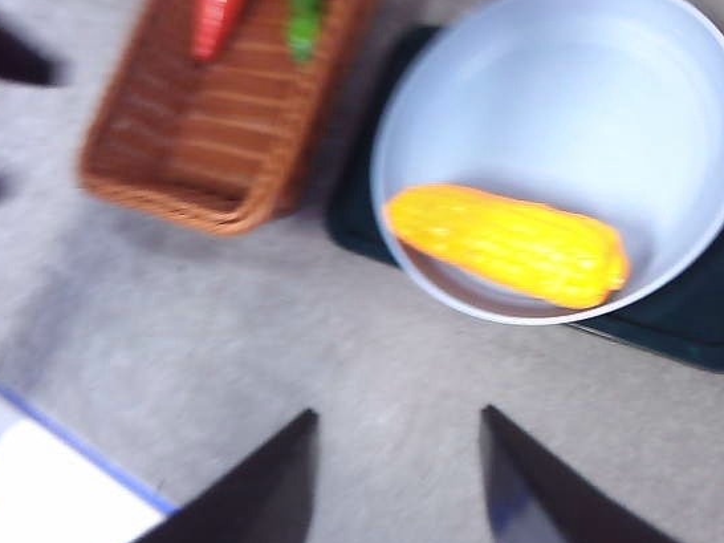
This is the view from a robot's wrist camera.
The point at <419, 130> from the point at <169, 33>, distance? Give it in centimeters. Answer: 23.4 centimeters
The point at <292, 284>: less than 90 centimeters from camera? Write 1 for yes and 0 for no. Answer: 1
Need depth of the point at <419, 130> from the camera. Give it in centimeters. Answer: 37.3 centimeters
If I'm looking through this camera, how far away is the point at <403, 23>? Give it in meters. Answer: 0.424 meters
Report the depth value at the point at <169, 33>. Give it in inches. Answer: 18.9 inches
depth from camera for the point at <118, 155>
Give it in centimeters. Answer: 47.1 centimeters
